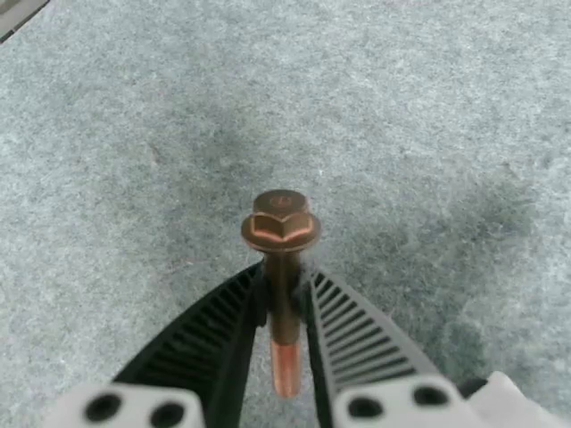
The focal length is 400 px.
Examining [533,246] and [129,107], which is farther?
[129,107]

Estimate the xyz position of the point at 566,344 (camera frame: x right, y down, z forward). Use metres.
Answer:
(0.161, 0.074, 0.231)

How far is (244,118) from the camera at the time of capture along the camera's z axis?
0.973ft

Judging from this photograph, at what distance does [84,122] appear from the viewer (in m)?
0.31

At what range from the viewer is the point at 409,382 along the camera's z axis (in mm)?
78

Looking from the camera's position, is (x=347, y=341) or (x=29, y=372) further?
(x=29, y=372)

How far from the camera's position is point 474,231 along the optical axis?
0.26 metres

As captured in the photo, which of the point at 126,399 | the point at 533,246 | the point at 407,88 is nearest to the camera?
the point at 126,399

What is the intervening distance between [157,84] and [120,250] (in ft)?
0.43

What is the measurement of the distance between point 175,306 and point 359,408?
0.664 ft

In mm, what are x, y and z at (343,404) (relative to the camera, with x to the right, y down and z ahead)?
(11, 34, 73)

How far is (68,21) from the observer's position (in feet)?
1.11

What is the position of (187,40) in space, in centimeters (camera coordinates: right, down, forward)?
(-7.8, -13.9, 32.2)

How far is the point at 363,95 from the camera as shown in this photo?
29.4 cm

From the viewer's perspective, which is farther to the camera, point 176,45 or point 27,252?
point 176,45

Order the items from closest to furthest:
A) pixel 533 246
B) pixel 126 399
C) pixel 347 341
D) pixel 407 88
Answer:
pixel 126 399 < pixel 347 341 < pixel 533 246 < pixel 407 88

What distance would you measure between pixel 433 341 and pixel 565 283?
8.7 cm

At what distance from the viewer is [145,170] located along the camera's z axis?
0.952 ft

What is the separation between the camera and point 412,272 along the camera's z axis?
252 millimetres

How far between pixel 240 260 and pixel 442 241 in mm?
130

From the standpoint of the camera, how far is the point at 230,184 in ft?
0.92

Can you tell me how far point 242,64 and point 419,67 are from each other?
0.13m

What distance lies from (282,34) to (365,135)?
0.11 meters
